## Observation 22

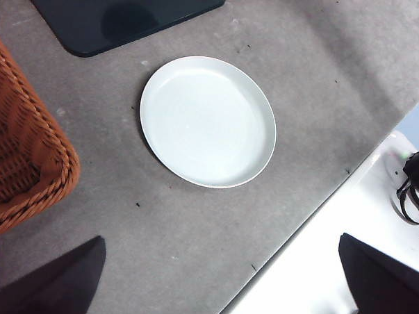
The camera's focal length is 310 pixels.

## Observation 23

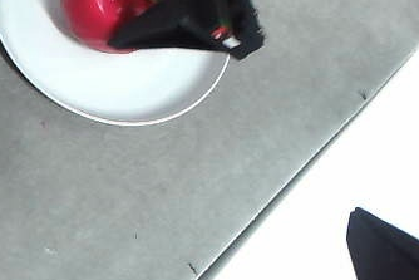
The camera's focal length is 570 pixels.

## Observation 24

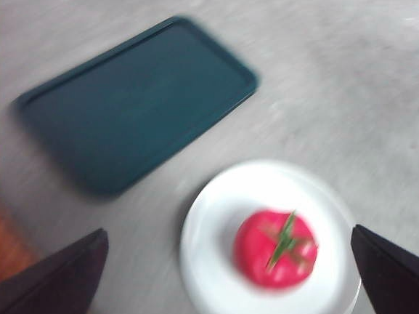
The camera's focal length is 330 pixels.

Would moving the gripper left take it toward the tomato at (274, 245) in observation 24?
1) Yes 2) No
2
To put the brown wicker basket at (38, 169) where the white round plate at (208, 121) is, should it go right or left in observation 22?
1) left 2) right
2
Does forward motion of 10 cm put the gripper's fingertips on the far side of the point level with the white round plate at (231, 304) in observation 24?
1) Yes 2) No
2
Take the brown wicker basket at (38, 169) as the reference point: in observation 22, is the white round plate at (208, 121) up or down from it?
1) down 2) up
2
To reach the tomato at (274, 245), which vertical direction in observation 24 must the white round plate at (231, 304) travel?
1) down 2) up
2
